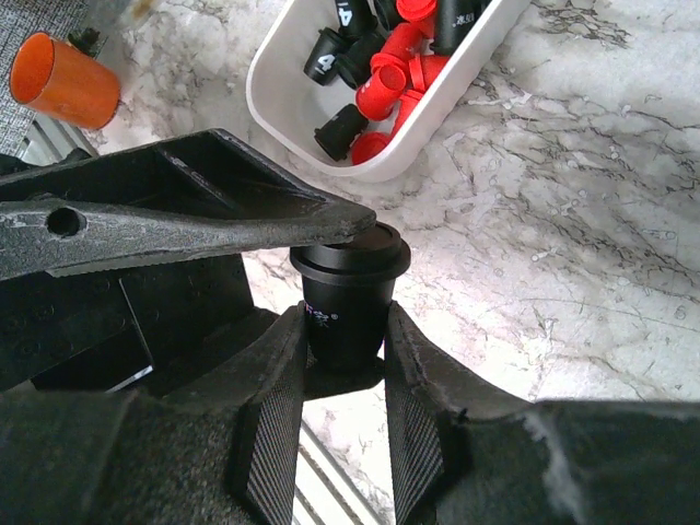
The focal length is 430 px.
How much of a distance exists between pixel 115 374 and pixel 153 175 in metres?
0.078

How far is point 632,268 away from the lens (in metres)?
0.282

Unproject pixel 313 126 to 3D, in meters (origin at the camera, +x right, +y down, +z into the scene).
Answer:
(-0.036, -0.129, 0.400)

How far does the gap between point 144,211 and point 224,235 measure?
0.073 feet

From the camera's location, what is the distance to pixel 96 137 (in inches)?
21.94

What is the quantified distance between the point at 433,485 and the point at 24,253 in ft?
0.359

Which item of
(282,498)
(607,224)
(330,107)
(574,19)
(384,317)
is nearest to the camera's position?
(282,498)

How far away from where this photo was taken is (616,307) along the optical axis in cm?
28.3

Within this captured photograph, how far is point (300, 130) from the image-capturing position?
393 mm

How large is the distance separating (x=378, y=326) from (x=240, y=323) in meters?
0.075

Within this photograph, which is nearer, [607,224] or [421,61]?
[607,224]

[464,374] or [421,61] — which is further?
[421,61]

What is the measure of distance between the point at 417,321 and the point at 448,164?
0.128 m

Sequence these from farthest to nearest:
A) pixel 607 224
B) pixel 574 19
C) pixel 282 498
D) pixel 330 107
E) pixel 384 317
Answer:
1. pixel 330 107
2. pixel 574 19
3. pixel 607 224
4. pixel 384 317
5. pixel 282 498

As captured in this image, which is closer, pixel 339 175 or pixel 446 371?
pixel 446 371

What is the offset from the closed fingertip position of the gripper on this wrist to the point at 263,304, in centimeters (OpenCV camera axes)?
(-7.9, 2.0, 26.1)

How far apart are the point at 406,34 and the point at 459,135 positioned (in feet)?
0.302

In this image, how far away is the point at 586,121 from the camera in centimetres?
30.4

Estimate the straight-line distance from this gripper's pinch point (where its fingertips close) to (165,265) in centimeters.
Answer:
6.8

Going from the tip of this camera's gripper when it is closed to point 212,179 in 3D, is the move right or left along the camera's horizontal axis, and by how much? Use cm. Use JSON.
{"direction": "left", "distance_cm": 4.3}

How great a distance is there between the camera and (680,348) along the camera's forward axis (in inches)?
10.47

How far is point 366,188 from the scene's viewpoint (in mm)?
374

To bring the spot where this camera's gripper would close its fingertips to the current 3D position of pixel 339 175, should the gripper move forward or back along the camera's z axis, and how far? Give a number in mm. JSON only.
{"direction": "forward", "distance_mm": 164}

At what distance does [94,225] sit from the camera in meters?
0.109

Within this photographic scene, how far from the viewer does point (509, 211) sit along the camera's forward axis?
1.051 ft

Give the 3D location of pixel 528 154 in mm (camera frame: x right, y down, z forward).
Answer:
(132, -82, 319)

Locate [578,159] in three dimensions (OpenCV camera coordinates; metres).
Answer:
(0.161, -0.075, 0.304)
